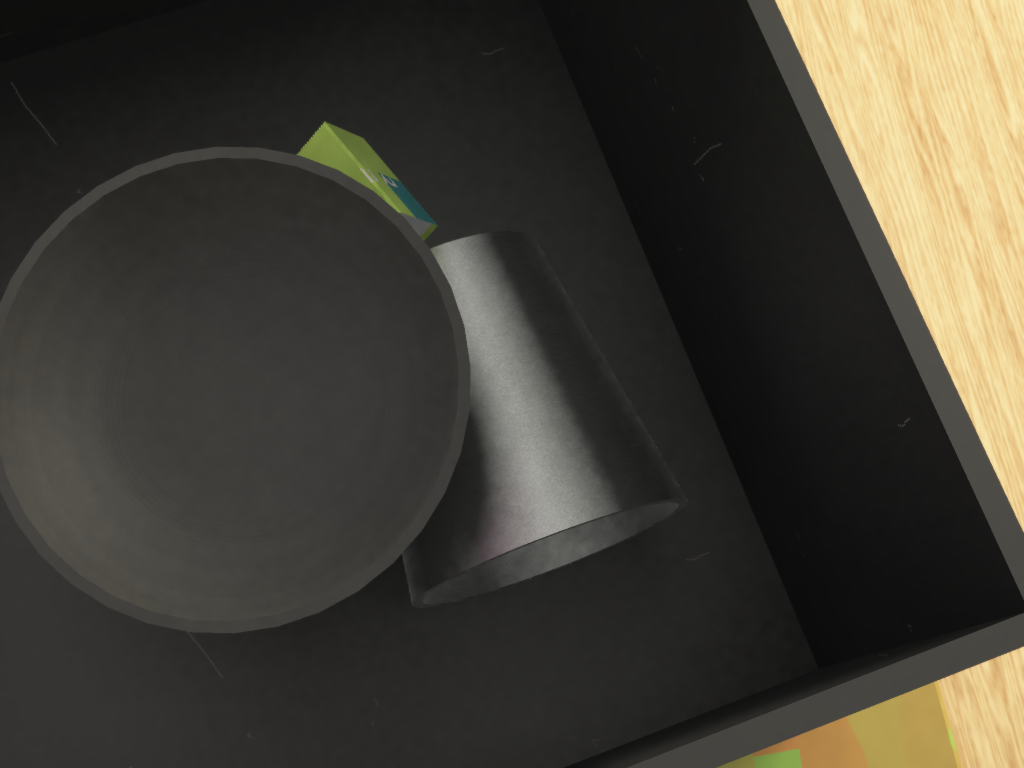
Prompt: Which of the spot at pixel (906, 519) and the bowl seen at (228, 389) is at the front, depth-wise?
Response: The spot at pixel (906, 519)

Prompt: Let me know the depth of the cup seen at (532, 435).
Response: 37.0 centimetres

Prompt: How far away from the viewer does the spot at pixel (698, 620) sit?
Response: 43.9 centimetres

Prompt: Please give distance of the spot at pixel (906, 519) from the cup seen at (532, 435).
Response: 10.0 centimetres

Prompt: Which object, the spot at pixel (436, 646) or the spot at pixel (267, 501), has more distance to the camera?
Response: The spot at pixel (436, 646)

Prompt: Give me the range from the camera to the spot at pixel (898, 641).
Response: 35.6 centimetres

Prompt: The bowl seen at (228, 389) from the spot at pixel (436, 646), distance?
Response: 11.3 centimetres

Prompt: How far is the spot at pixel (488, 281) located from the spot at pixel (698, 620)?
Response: 13.2 centimetres

